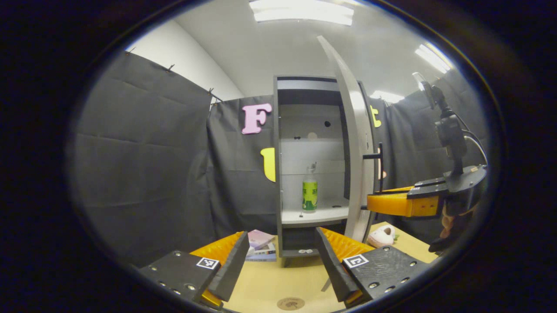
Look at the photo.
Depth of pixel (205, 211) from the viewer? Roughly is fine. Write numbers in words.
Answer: One hundred eight centimetres.
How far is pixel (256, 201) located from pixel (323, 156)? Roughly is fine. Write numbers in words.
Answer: Seventy-nine centimetres.
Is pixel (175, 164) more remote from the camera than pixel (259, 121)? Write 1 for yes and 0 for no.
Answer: 0
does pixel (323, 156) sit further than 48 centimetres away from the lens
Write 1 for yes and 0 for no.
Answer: 1
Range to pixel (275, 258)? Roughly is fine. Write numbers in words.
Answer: Sixty-three centimetres.
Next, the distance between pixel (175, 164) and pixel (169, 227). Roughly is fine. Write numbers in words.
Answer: Fifty-six centimetres.
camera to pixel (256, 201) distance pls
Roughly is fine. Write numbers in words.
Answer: One hundred twenty-two centimetres.
